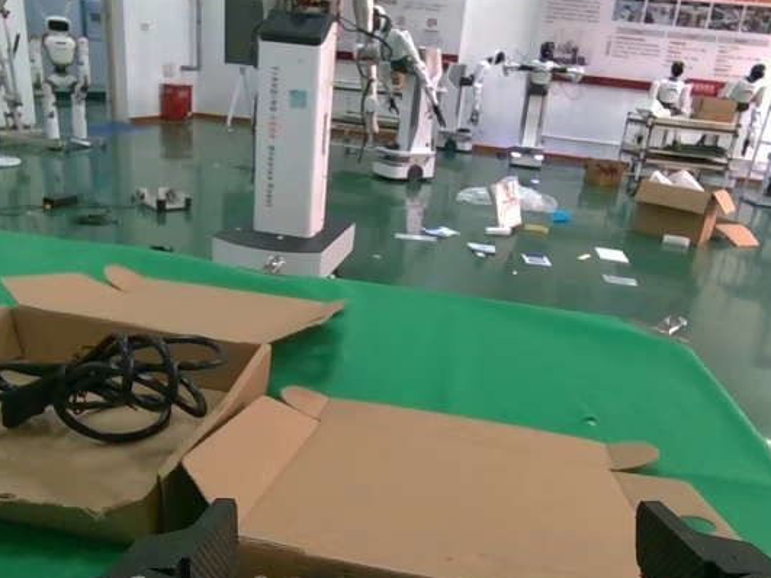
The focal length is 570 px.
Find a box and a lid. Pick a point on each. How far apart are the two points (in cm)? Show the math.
Box: pixel (39, 474), depth ~ 38.5 cm
Lid: pixel (195, 314), depth ~ 58.2 cm
Difference across the image ~ 10.4 cm
Depth difference = 58.2 - 38.5 = 19.7 cm
Straight-line distance = sqrt(difference across the image**2 + depth difference**2) = sqrt(10.4**2 + 19.7**2) = 22.3 cm
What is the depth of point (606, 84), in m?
6.401
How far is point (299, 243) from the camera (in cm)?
258.6
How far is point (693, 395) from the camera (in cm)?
58.3
